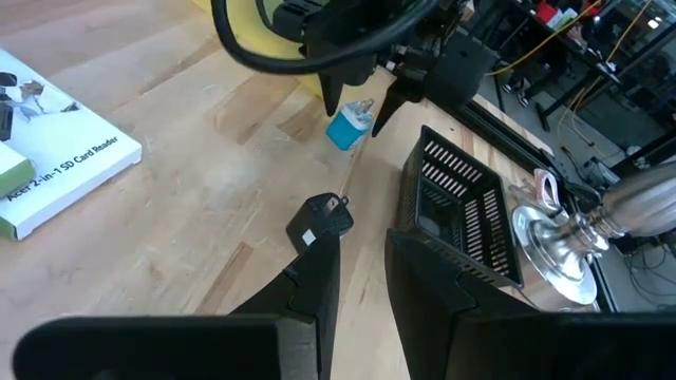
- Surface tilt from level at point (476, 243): 80 degrees
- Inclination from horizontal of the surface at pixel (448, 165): 78 degrees
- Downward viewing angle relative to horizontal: 42 degrees
